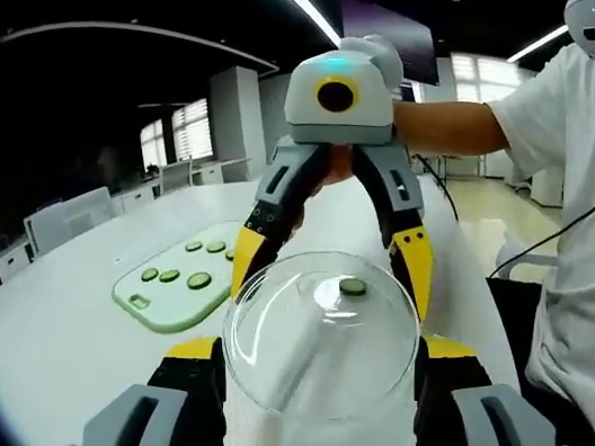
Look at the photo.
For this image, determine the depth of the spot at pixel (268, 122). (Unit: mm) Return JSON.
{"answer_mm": 5067}

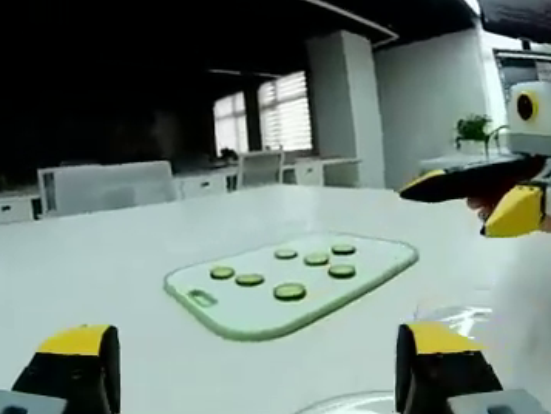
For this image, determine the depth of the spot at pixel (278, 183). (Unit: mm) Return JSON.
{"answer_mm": 2946}

